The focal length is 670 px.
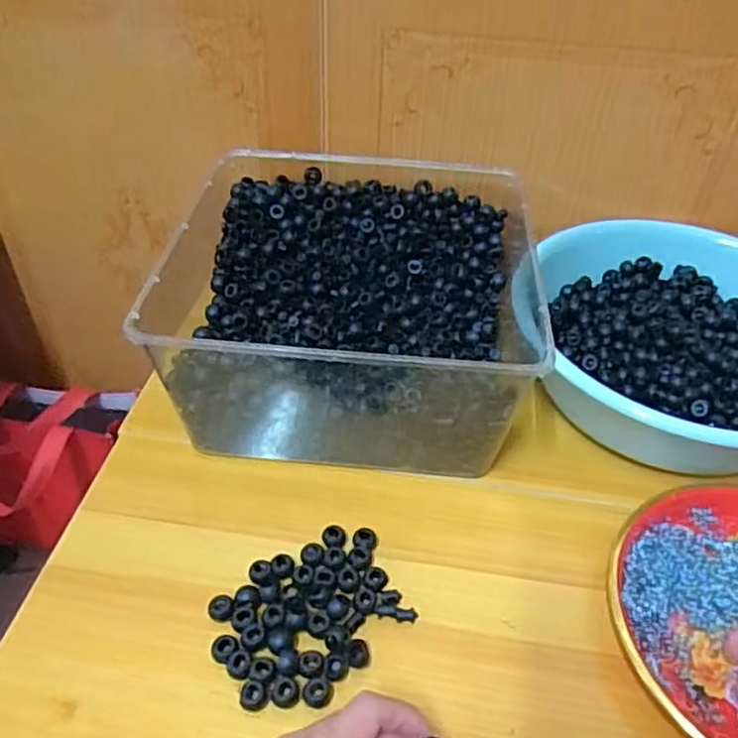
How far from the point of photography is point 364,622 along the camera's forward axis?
0.46m

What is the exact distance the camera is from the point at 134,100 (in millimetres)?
636

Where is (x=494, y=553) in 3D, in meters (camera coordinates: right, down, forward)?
(0.098, 0.144, 0.525)

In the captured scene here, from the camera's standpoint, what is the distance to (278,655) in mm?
434

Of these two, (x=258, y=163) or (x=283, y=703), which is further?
(x=258, y=163)

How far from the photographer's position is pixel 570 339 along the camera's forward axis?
61.5cm

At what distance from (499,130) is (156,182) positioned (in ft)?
1.15

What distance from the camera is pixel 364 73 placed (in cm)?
60.3

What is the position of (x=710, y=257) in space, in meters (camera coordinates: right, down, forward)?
(0.328, -0.107, 0.648)

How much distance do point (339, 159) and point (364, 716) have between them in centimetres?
48.9

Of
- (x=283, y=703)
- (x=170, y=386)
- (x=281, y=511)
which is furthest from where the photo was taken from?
(x=281, y=511)

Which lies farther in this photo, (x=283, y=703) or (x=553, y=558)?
(x=553, y=558)

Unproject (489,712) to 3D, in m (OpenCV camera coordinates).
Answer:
(0.076, 0.216, 0.424)

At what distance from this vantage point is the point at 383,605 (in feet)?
1.53

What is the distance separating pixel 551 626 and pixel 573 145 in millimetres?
425

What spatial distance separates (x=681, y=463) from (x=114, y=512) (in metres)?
0.46

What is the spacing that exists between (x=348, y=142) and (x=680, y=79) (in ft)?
0.97

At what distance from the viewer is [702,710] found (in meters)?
0.42

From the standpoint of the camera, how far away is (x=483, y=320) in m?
0.61

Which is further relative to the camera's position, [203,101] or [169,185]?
[169,185]

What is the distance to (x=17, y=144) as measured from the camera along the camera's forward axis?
67.8 centimetres

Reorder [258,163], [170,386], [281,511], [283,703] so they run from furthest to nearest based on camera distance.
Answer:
[258,163], [281,511], [170,386], [283,703]

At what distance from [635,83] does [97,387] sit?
71.3cm
